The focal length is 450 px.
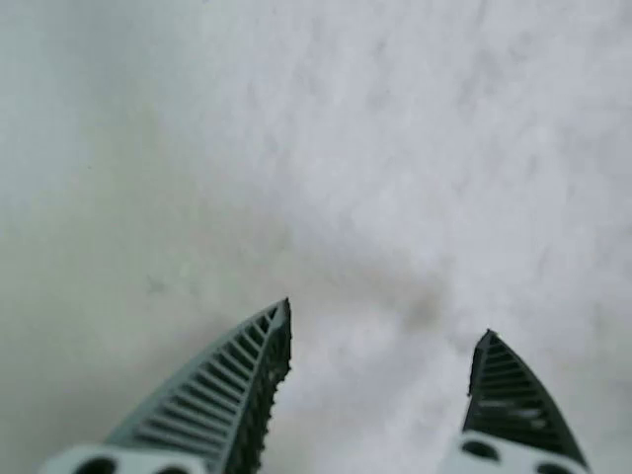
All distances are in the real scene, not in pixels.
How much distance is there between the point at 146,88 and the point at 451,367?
134 millimetres

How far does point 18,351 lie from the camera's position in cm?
16.0

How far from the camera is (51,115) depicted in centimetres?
15.5

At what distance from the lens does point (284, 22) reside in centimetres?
14.3

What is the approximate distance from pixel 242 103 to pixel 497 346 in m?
0.10

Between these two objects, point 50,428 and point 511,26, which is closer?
point 511,26

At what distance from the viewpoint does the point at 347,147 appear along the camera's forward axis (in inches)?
5.58

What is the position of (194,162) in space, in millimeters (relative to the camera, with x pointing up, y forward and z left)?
(23, 149, 37)

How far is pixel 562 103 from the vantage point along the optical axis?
13.2cm

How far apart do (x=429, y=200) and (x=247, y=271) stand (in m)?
0.06

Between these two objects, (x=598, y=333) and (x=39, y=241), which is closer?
(x=598, y=333)

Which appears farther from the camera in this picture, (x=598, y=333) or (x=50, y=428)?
(x=50, y=428)

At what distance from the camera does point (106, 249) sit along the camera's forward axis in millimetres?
154

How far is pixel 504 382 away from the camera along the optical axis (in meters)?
0.10

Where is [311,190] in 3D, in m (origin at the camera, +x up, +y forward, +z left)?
(0.013, 0.144, -0.002)

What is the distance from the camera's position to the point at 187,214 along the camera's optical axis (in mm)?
150

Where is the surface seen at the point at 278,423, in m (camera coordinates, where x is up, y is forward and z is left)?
(-0.063, 0.148, 0.009)

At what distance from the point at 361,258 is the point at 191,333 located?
63 mm

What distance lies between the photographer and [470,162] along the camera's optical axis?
0.14 meters

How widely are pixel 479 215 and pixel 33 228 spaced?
0.15 m

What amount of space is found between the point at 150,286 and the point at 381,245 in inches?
3.10
